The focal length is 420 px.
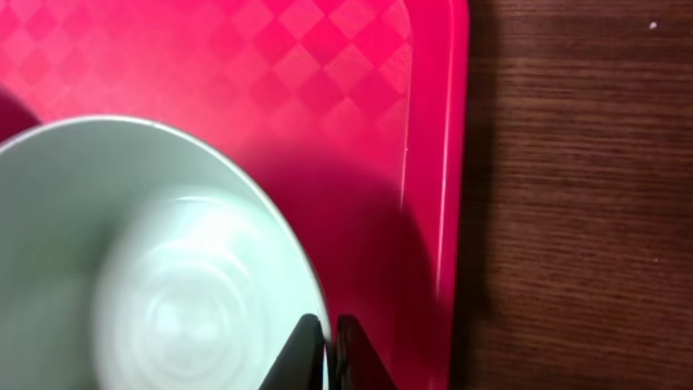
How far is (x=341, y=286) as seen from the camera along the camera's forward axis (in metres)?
0.137

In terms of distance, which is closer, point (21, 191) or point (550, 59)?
point (21, 191)

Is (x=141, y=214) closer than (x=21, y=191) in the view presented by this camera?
No

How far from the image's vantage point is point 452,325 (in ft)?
0.441

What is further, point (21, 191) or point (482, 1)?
point (482, 1)

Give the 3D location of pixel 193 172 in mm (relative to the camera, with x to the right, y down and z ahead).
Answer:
(-45, -7, 122)

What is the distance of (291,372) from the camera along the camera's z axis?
67mm

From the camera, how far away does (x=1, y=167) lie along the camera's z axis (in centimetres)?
10.6

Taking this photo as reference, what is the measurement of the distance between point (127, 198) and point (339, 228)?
0.068 meters

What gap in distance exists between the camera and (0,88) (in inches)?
6.43

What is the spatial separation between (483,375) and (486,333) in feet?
0.041

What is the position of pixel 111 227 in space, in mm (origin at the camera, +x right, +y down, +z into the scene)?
(-77, 11, 134)

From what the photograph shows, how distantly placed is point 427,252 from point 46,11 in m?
0.176

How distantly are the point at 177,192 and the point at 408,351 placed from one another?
86mm

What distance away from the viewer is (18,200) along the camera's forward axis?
0.377 feet

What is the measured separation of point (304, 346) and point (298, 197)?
0.071 meters

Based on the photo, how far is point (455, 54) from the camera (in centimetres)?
12.7

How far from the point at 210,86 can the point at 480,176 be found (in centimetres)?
9.8

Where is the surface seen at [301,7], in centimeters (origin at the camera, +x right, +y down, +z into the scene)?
(-1.6, -6.6, 14.5)

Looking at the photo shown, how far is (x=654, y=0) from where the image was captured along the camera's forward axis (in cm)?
13.1

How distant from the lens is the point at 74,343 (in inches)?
5.31
